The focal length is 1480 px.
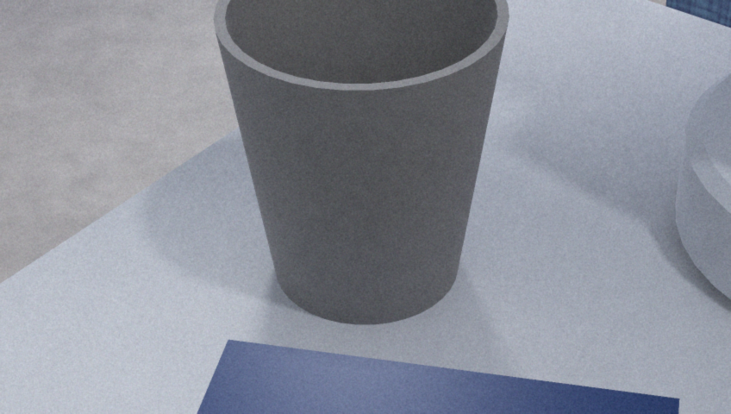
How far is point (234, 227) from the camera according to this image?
45.2 centimetres

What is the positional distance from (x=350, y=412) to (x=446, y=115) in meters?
0.086

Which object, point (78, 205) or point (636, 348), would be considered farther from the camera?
point (78, 205)

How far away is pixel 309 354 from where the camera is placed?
0.337 meters

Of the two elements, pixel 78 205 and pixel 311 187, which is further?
pixel 78 205

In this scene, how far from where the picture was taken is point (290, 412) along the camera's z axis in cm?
32.2

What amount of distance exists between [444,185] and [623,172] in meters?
0.104

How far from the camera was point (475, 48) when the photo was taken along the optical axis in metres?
0.405

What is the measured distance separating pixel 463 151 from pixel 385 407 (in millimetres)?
88

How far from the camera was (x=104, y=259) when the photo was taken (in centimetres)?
44.1

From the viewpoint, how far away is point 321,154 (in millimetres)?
371

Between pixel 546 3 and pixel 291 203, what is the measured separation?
0.673 feet

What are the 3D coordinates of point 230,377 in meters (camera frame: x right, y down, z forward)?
(-0.030, 0.038, 0.331)

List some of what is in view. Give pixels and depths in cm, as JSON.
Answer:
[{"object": "cup", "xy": [363, 149], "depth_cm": 36.8}]

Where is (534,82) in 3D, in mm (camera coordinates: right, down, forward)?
(59, -43, 515)

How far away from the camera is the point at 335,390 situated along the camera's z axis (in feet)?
1.074

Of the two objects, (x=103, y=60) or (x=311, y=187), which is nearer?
(x=311, y=187)

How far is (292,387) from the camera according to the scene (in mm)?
328
